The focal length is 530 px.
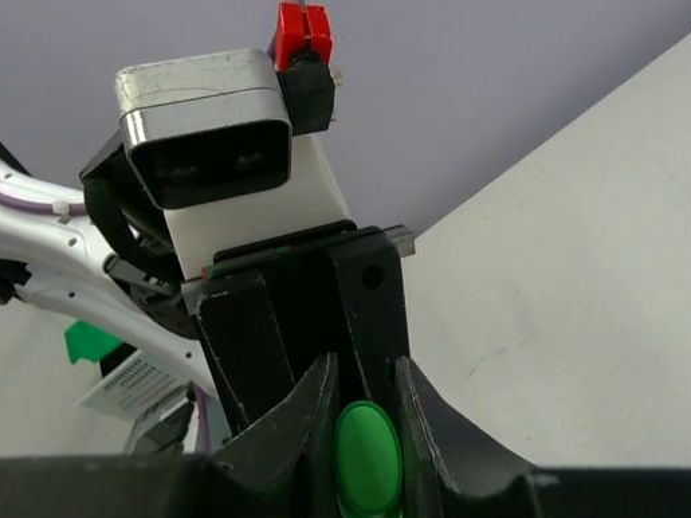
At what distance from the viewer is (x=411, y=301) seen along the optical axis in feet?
2.07

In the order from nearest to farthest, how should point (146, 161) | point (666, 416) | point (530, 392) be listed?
point (146, 161)
point (666, 416)
point (530, 392)

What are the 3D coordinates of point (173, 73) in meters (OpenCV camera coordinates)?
(-0.043, -0.047, 0.137)

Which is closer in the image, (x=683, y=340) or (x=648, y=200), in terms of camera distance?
(x=683, y=340)

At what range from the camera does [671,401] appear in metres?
0.34

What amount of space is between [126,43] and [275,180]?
0.52 meters

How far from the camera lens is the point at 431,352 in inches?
21.49

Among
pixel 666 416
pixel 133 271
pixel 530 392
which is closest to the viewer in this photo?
pixel 133 271

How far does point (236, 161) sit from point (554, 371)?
0.36 metres

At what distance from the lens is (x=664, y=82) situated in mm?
544

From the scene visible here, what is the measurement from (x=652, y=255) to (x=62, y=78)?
25.18 inches

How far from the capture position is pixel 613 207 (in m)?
0.48

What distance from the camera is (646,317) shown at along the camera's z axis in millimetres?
390

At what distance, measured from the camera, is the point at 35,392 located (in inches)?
44.06

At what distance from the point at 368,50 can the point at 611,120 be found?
0.28m

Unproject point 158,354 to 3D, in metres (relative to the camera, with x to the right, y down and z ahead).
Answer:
(-0.163, 0.084, 0.469)

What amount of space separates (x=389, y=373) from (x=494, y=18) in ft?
1.81

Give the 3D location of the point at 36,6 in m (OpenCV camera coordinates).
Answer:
(-0.323, -0.265, 0.573)

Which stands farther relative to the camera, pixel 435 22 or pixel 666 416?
pixel 435 22

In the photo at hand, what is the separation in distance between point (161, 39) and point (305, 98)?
0.52 metres

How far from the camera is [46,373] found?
3.661ft

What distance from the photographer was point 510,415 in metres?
0.42

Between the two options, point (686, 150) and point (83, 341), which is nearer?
point (686, 150)
